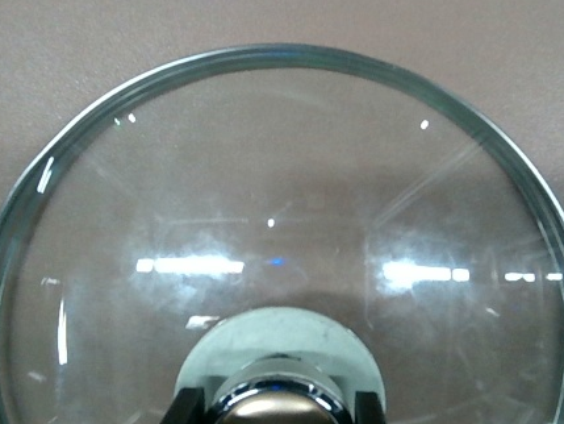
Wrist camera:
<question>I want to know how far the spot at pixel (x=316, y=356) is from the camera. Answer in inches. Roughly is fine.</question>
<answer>6</answer>
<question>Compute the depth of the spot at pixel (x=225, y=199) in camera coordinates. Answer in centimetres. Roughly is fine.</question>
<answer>20</answer>
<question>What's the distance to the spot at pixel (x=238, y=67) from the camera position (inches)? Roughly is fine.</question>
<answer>8</answer>
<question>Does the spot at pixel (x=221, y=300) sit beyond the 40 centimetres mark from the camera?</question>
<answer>no</answer>
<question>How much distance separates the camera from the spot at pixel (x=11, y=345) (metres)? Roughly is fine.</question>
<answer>0.20</answer>
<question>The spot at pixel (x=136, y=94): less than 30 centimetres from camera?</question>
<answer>yes</answer>
